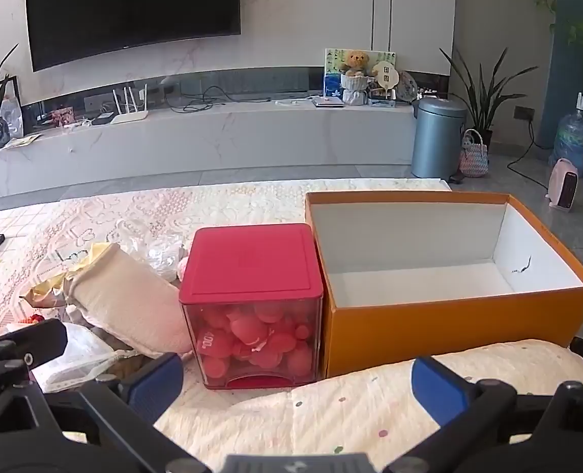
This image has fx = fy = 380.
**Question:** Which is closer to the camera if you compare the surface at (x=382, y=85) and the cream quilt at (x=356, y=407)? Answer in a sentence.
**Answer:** Pretty sure it's the cream quilt at (x=356, y=407).

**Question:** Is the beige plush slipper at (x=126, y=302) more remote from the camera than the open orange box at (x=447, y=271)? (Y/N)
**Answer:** N

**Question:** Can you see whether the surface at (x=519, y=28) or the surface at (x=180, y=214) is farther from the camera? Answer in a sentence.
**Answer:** The more distant is the surface at (x=519, y=28).

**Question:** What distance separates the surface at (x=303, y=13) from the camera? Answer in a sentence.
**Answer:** I'd estimate 169.7 cm.

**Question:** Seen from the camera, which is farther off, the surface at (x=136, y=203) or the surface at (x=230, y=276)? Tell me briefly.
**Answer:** The surface at (x=136, y=203), I'd say.

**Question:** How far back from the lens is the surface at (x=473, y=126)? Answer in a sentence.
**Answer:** Its depth is about 190.9 cm.

